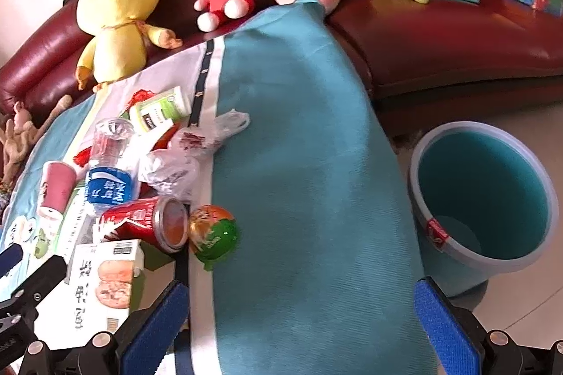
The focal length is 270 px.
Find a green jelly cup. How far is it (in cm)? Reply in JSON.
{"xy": [214, 233], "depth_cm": 23.4}
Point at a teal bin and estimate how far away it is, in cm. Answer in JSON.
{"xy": [483, 204], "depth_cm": 42.8}
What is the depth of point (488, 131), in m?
0.339
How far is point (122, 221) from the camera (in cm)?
21.7
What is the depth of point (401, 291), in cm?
19.9
